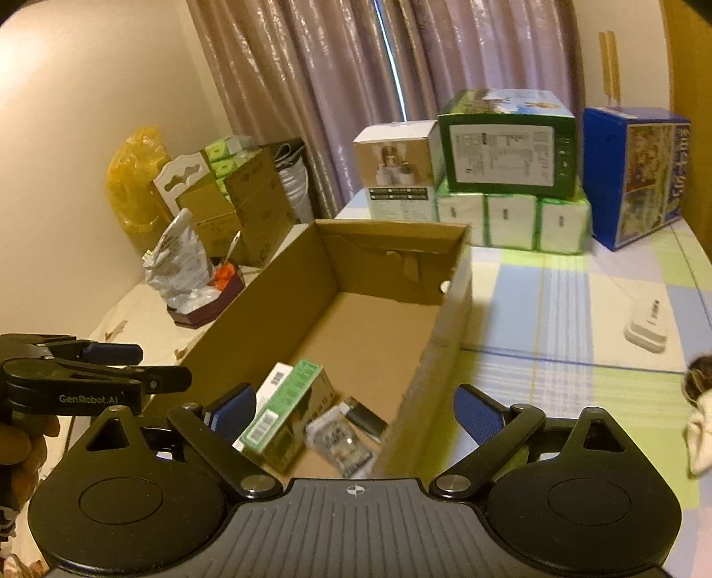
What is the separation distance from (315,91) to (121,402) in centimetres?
164.8

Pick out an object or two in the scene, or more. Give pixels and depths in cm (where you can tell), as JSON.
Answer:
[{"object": "small printed packet", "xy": [341, 440], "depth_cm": 31.0}, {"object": "bundled cloth", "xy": [701, 418]}]

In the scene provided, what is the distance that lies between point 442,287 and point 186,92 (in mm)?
1916

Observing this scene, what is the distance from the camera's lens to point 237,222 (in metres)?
1.143

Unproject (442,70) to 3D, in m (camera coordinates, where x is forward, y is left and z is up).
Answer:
(1.123, -0.373, 1.012)

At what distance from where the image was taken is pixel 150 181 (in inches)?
46.43

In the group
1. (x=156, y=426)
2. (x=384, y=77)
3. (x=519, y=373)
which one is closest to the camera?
(x=156, y=426)

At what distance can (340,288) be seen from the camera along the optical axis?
20.46 inches

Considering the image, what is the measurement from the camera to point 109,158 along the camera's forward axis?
1.156 meters

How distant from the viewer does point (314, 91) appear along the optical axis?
1.373m

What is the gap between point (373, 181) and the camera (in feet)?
1.853

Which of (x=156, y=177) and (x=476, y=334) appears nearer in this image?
(x=476, y=334)

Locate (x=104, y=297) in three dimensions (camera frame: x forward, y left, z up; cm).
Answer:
(129.4, 122.1, 5.0)

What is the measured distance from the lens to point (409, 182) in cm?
53.7

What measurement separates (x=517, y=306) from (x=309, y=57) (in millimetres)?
1511

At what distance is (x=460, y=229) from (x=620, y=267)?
0.311 m

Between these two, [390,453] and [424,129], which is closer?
[390,453]

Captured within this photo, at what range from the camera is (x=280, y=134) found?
1657mm
